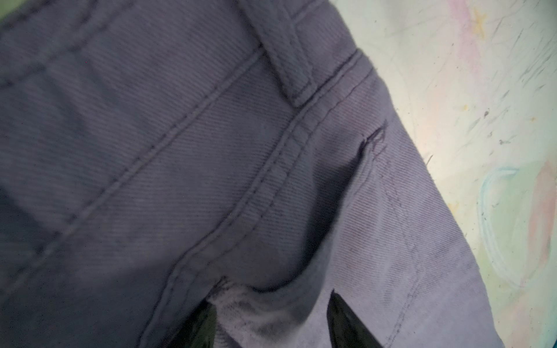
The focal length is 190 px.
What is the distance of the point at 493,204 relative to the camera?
19.1 cm

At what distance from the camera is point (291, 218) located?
93mm

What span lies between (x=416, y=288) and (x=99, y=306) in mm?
192

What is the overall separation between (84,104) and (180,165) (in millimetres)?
32

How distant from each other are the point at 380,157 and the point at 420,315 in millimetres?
139

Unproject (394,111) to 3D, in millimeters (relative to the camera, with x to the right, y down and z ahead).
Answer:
(69, -38, 112)

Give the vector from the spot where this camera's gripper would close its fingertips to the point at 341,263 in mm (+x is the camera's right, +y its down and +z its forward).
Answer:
(38, -6, 16)

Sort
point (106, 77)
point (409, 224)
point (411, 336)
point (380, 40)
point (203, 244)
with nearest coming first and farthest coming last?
1. point (106, 77)
2. point (203, 244)
3. point (380, 40)
4. point (409, 224)
5. point (411, 336)

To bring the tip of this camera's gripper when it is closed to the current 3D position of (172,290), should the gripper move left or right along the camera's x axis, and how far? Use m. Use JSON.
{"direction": "left", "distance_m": 0.042}

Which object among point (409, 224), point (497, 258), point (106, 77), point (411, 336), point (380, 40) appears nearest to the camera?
point (106, 77)

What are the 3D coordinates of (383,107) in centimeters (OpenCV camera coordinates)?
(6.0, -3.8, 10.7)

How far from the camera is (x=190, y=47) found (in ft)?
0.22

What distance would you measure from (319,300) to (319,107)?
0.322ft

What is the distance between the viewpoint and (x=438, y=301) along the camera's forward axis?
6.52 inches

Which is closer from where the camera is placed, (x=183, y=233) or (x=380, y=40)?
(x=183, y=233)

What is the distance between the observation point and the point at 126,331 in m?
0.08

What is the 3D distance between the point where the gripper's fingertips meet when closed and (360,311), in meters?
0.07

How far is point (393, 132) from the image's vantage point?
11.4 cm

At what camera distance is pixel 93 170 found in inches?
2.53

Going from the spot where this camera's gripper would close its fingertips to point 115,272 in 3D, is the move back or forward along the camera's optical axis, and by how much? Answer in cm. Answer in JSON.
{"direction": "back", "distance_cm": 2.3}

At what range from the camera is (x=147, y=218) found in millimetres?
72

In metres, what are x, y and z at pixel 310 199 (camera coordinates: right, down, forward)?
(0.018, 0.009, 0.096)

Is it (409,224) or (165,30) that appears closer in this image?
(165,30)

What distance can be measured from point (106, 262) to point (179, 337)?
36mm

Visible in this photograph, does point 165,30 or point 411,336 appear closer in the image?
point 165,30

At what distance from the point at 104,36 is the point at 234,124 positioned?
4.6 cm

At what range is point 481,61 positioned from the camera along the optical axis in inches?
5.68
